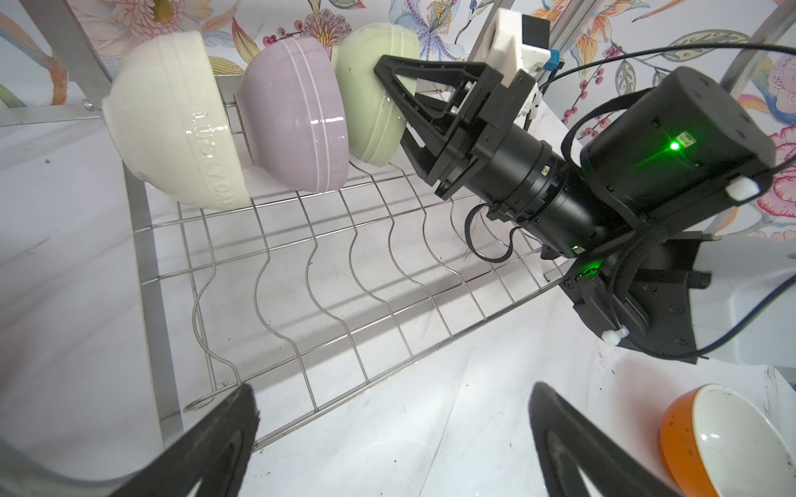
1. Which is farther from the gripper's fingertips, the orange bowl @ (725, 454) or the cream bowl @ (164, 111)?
the orange bowl
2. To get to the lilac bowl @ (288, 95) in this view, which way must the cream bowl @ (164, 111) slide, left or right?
right
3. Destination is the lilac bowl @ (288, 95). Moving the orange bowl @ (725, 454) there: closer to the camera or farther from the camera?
closer
